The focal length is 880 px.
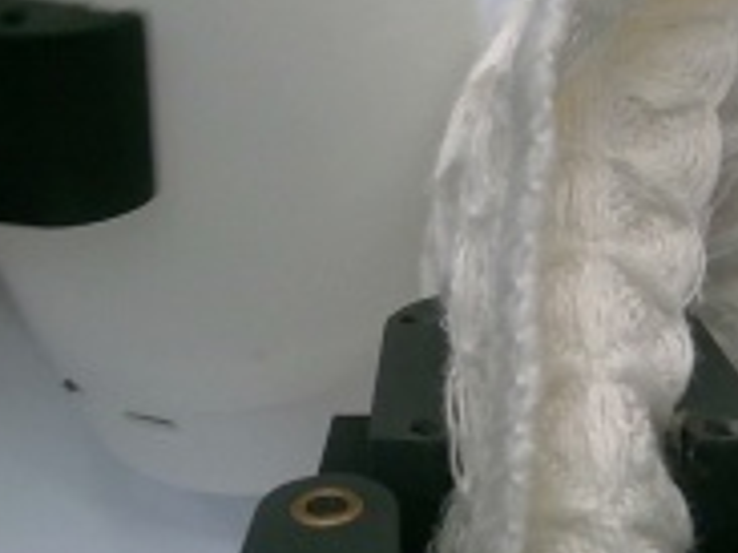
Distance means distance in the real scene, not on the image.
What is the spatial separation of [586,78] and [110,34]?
5.7 centimetres

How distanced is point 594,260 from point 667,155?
0.01 m

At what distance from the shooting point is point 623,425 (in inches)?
2.91

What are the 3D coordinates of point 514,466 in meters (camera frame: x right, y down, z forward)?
(0.012, 0.015, 0.070)

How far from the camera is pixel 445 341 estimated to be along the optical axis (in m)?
0.10

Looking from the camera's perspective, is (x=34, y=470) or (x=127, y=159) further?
(x=34, y=470)

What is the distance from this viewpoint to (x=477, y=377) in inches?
3.09

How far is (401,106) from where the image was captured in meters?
0.13

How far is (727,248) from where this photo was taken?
0.390 ft

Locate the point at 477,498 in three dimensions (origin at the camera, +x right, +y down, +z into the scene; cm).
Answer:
(0.9, 1.9, 7.3)

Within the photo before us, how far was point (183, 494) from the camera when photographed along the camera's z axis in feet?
0.57

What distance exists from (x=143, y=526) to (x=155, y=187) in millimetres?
78

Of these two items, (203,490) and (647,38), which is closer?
(647,38)

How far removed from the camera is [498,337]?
7.7 centimetres

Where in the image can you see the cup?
(235, 82)

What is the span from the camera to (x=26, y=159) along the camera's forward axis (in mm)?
115

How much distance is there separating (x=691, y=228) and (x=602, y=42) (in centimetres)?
2.0

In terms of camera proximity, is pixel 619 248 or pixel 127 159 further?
pixel 127 159
